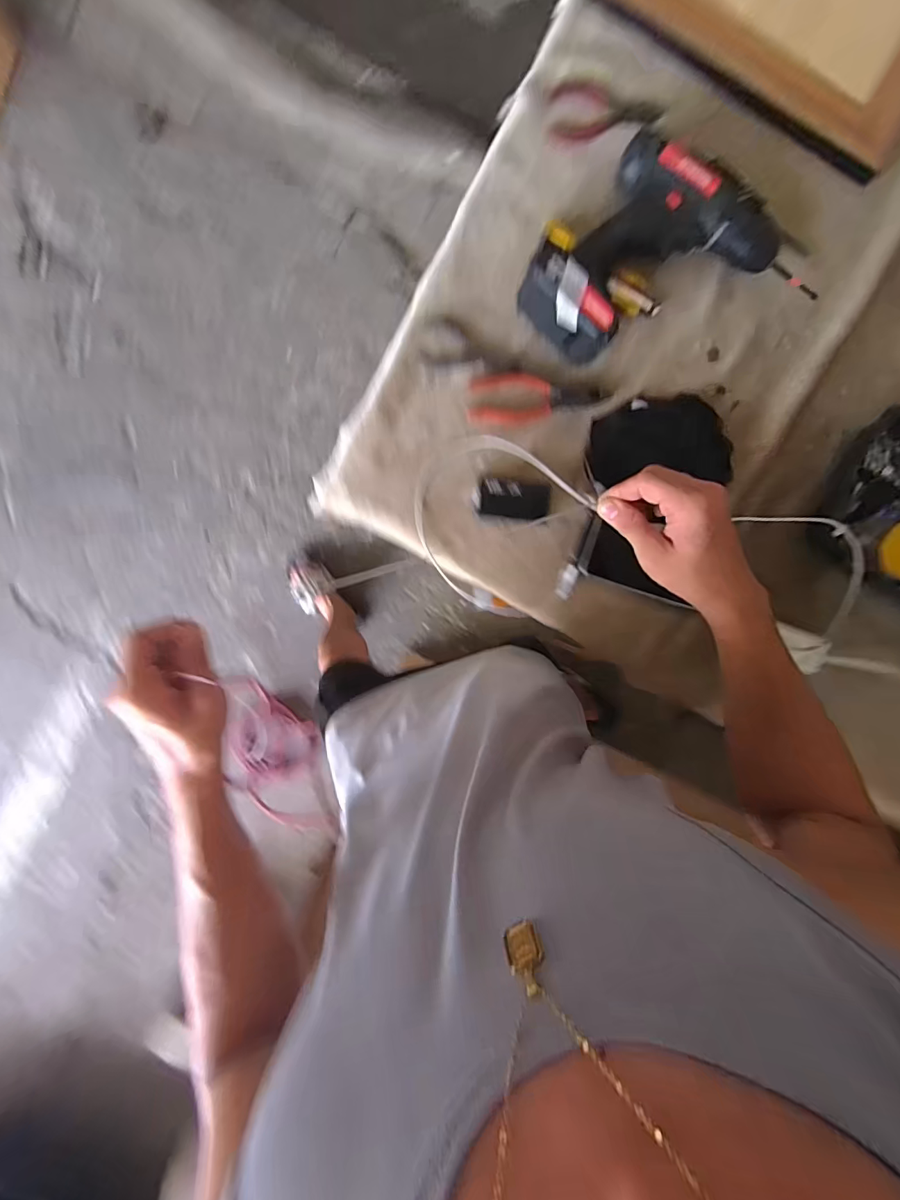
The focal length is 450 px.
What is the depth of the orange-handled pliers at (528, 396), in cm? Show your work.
Edge pixels: (468, 398), (604, 398)
Physical span parallel to the image plane ≈ 15.2 cm
Apparent span = 604 - 468 = 136 px
Distance from the camera = focal length × physical span / apparent span = 450 × 15.2 / 136 = 50.3 cm
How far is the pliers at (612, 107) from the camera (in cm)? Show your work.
Edge pixels: (552, 124), (661, 117)
Physical span parallel to the image plane ≈ 11.3 cm
Apparent span = √((661 - 552)² + (124 - 117)²) = 109 px
Distance from the camera = focal length × physical span / apparent span = 450 × 11.3 / 109 = 46.7 cm
